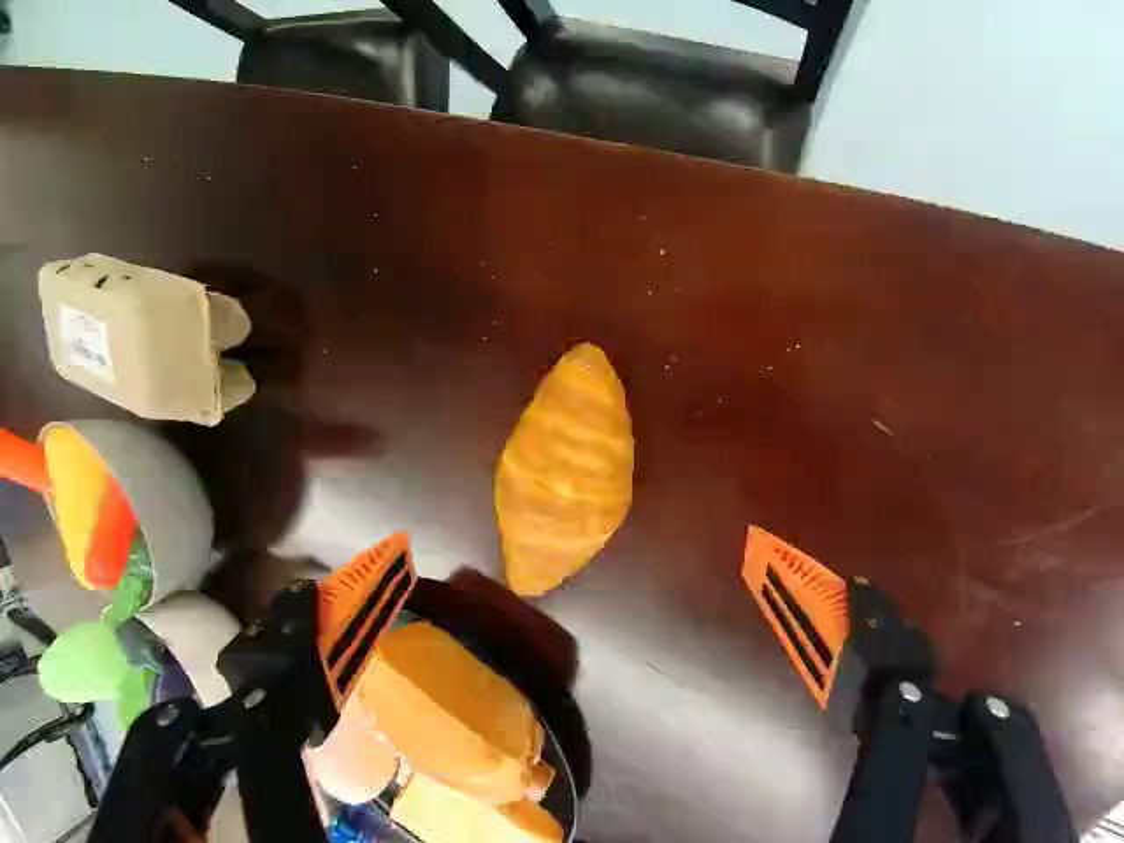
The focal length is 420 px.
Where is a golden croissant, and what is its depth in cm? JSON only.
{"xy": [564, 475], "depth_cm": 19.3}
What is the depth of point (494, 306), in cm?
23.0
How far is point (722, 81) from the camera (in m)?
0.435
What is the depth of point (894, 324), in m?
0.169
